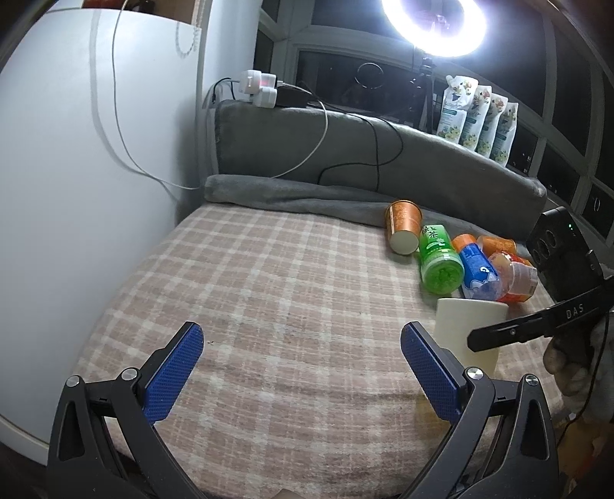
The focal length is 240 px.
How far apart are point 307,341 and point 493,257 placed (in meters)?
0.339

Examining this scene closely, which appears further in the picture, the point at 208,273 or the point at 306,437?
the point at 208,273

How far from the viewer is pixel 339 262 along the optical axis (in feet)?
1.148

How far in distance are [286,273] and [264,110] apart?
1.060 ft

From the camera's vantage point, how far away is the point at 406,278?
1.110 ft

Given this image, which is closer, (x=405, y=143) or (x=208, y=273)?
(x=208, y=273)

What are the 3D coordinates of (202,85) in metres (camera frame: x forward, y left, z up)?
(0.376, 0.215, 0.366)

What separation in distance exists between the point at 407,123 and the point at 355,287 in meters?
0.436

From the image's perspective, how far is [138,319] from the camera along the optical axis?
21.9cm

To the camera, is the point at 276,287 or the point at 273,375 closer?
the point at 273,375

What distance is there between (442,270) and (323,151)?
1.006ft

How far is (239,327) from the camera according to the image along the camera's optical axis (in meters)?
0.238

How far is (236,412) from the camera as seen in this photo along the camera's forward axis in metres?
0.165

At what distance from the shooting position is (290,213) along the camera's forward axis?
45.1 centimetres

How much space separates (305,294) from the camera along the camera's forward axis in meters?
0.291

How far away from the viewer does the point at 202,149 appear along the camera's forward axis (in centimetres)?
45.9

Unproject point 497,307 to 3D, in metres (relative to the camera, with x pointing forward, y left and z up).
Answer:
(0.153, -0.173, -0.046)

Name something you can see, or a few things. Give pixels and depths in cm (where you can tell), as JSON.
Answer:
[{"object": "green bottle", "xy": [439, 265], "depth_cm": 28.8}, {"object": "grey cushion", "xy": [345, 154], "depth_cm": 42.6}, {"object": "blue bottle", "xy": [478, 273], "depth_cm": 27.8}, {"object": "white wall", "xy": [77, 173]}, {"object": "checked blanket", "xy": [269, 292], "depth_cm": 28.6}, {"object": "orange cup", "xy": [403, 227], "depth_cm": 36.0}]
